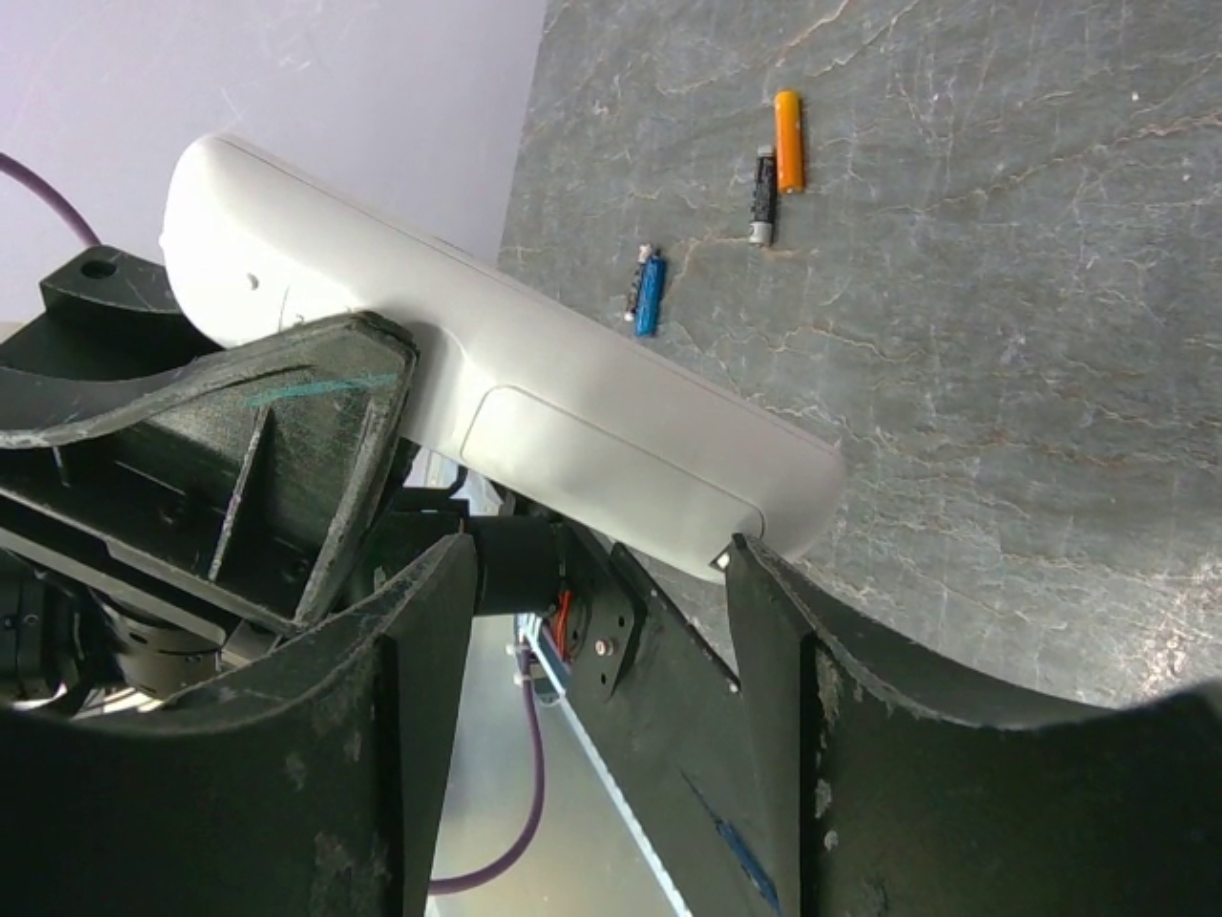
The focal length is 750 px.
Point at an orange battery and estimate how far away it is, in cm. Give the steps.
Position in the image: (791, 176)
Edges: (788, 90), (791, 191)
Size in pixels = sqrt((791 - 788)^2 + (191 - 90)^2) = 101 px
Actual size ≈ 4.4 cm
Depth = focal length * actual size / size in pixels = 750 * 4.4 / 101 = 32.7 cm
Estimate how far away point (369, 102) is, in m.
0.59
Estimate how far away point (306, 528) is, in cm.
16.6
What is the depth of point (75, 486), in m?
0.16
